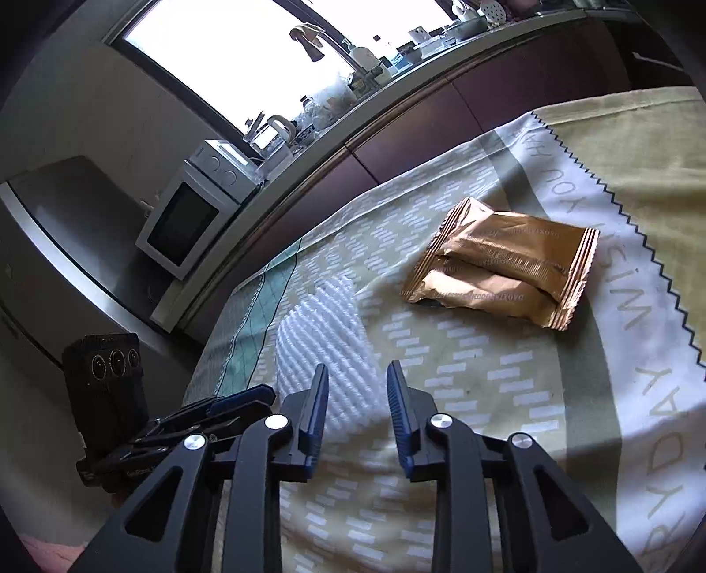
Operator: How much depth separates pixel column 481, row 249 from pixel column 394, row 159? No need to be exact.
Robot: 449 mm
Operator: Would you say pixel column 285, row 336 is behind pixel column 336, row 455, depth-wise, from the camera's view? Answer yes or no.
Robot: yes
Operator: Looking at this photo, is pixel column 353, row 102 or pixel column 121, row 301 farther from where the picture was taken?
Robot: pixel column 353, row 102
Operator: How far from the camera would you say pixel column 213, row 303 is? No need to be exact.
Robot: 706 mm
